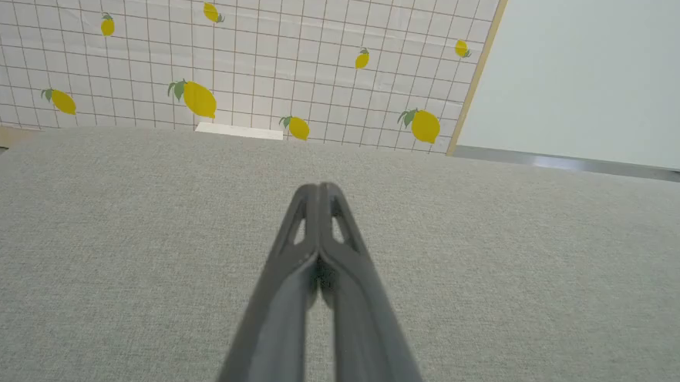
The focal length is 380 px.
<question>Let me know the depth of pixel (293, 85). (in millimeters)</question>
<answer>909 millimeters</answer>
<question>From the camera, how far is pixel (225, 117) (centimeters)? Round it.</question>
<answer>94 centimeters</answer>
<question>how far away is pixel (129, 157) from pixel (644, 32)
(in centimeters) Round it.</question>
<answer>139 centimeters</answer>
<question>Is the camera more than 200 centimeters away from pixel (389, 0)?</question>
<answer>no</answer>
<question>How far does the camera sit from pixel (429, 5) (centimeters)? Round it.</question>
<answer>85 centimeters</answer>
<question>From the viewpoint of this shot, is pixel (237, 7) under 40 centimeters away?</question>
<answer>no</answer>
